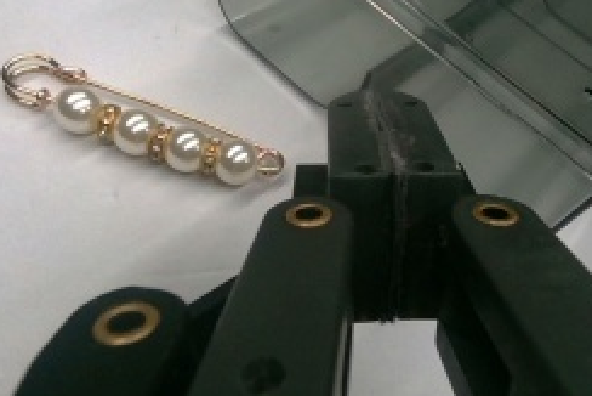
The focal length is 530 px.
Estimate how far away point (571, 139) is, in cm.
11.3
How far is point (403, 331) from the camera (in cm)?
12.8
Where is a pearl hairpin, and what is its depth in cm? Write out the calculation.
Pixel: (195, 146)
Edge pixels: (4, 70), (252, 174)
Span in pixels = sqrt((252 - 4)**2 + (174 - 70)**2) = 269 px
Real span ~ 7.1 cm
Depth = focal length * real span / span in pixels = 530 * 7.1 / 269 = 14.0 cm
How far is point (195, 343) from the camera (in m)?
0.063
